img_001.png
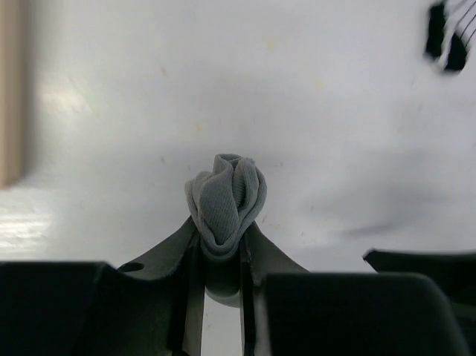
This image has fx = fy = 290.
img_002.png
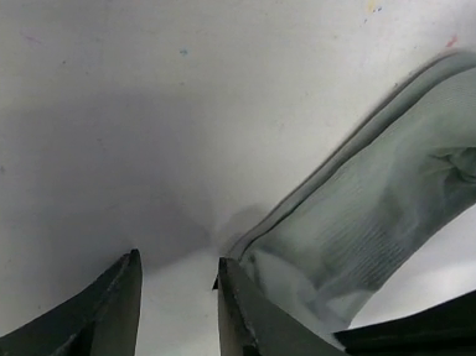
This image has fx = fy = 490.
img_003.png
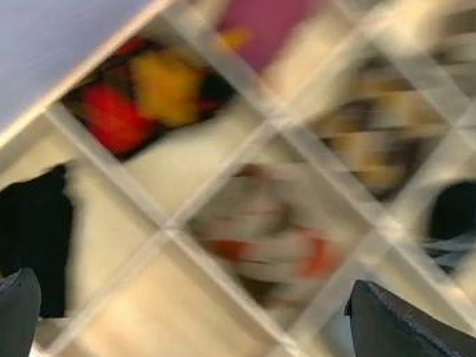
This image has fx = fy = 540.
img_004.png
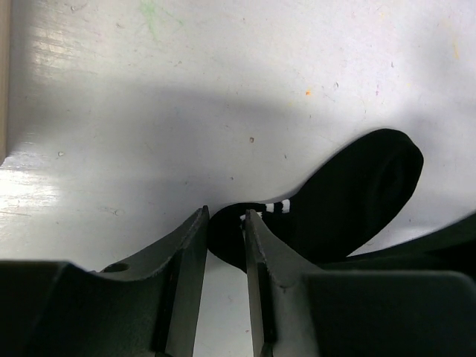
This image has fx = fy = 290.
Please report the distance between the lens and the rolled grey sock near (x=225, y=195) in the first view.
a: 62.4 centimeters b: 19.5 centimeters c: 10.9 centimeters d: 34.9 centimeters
c

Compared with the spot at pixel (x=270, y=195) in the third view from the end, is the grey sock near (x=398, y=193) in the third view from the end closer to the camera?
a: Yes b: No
b

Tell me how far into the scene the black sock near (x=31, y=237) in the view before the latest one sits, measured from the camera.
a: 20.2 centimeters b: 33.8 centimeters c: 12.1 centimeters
b

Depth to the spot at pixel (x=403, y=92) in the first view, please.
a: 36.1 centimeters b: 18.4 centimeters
a

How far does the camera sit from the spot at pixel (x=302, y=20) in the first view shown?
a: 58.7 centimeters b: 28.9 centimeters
b

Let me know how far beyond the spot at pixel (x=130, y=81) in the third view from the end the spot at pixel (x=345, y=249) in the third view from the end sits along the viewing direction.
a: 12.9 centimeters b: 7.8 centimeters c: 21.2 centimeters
b

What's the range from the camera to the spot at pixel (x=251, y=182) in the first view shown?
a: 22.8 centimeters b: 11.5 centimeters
b

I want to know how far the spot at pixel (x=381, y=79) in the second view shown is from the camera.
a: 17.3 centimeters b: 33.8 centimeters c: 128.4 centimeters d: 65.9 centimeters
a

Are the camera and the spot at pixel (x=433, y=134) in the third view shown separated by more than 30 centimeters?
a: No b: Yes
b

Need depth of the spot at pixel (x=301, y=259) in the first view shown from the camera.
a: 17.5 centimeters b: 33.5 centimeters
b

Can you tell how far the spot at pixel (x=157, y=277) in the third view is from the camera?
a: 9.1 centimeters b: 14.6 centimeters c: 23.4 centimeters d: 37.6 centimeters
d

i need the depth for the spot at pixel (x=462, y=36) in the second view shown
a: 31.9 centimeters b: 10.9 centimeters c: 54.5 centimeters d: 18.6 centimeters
d

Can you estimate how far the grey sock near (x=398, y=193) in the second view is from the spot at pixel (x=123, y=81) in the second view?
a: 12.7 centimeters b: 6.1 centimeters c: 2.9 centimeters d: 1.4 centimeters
a

